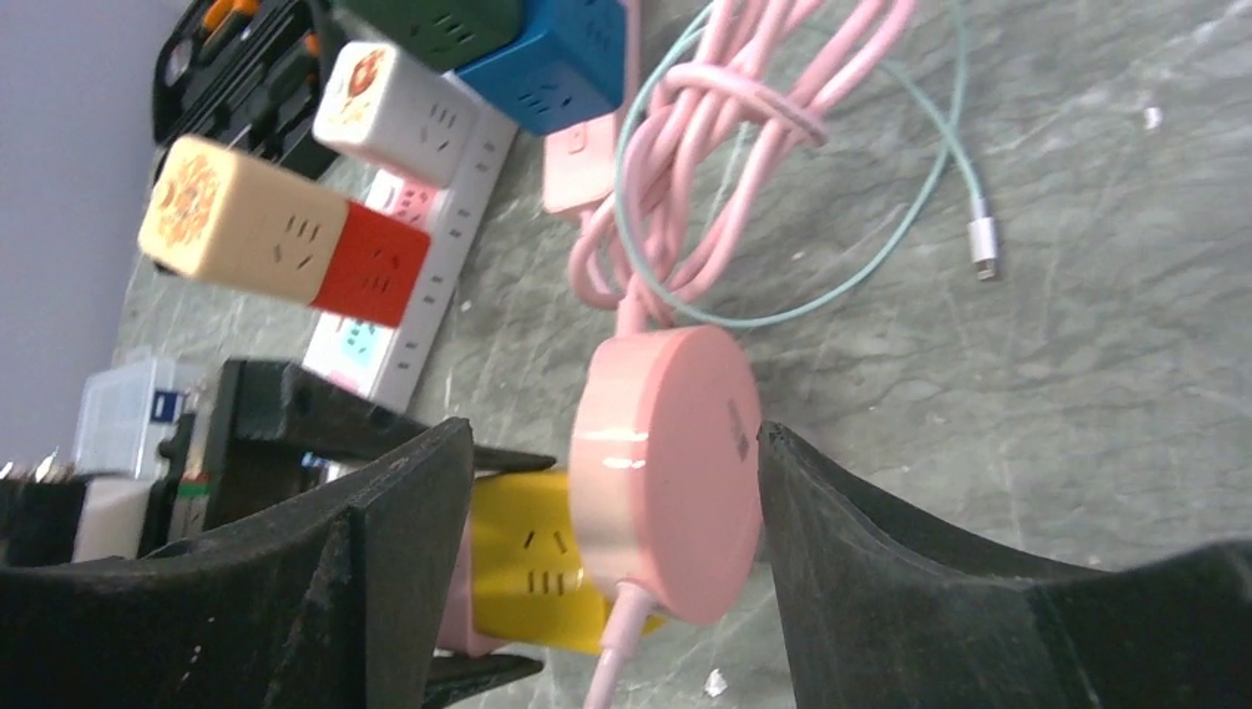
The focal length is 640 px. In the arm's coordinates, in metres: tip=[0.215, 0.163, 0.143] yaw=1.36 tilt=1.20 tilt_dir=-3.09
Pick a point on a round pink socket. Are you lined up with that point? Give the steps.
Round pink socket: pixel (663, 446)
Spot straight below the gripper: (809, 467)
Gap right in the image ≈ -0.012 m
Gap up in the image ≈ 0.000 m
Image right, in the arm's axes = (cos(yaw), sin(yaw)) = (cos(1.36), sin(1.36)) = (0.209, 0.978)
Image up, in the arm's axes = (-sin(yaw), cos(yaw)) = (-0.978, 0.209)
Move = gap right · image right + gap up · image up = -0.012 · (0.209, 0.978) + 0.000 · (-0.978, 0.209) = (-0.003, -0.012) m
Goal = tip + move = (0.215, 0.163) + (-0.003, -0.012) = (0.212, 0.151) m
Distance to move = √((-0.003)² + (-0.012)²) = 0.012 m
Lined up (within 0.02 m)? 0.012 < 0.02, so yes
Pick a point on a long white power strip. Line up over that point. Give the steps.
Long white power strip: pixel (366, 355)
Spot straight below the gripper: (809, 467)
Gap right in the image ≈ -0.248 m
Gap up in the image ≈ 0.071 m
Image right, in the arm's axes = (cos(yaw), sin(yaw)) = (cos(1.36), sin(1.36)) = (0.209, 0.978)
Image up, in the arm's axes = (-sin(yaw), cos(yaw)) = (-0.978, 0.209)
Move = gap right · image right + gap up · image up = -0.248 · (0.209, 0.978) + 0.071 · (-0.978, 0.209) = (-0.121, -0.228) m
Goal = tip + move = (0.215, 0.163) + (-0.121, -0.228) = (0.094, -0.065) m
Distance to move = √((-0.121)² + (-0.228)²) = 0.258 m
Lined up already (within 0.02 m)? 0.258 ≥ 0.02, so no
